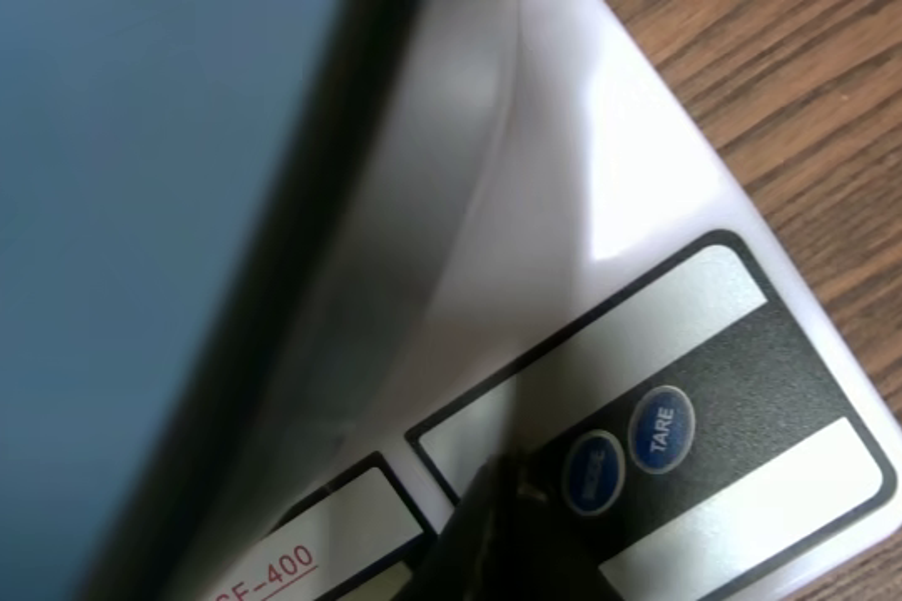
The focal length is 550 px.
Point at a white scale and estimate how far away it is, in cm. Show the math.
Location: (622, 292)
Opposite edges: (429, 312), (881, 538)
Size in the image = √((881 - 429)² + (538 - 312)²) = 505 px
Physical size ≈ 8.9 cm
Depth = focal length · physical size / size in the image = 550 · 8.9 / 505 = 9.7 cm
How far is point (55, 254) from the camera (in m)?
0.109
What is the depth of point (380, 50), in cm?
10.3
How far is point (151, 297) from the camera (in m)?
0.107
